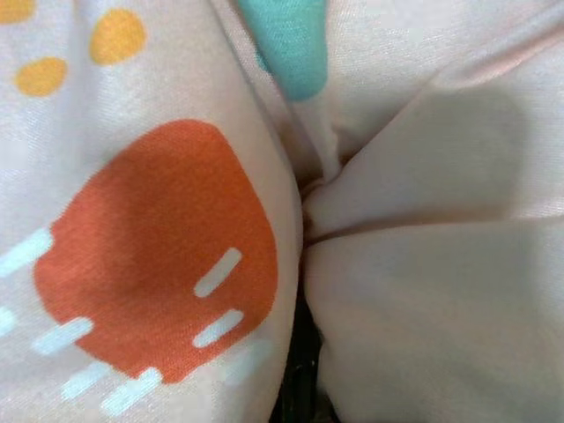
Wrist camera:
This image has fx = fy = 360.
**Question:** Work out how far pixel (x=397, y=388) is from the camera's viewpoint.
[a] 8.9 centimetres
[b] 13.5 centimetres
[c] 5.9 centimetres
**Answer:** c

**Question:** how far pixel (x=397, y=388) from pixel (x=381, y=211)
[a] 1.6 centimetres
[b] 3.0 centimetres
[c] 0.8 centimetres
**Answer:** b

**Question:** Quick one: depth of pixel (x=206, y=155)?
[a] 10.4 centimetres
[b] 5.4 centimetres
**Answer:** b

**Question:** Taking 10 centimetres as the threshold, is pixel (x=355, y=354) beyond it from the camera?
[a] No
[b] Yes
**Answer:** a

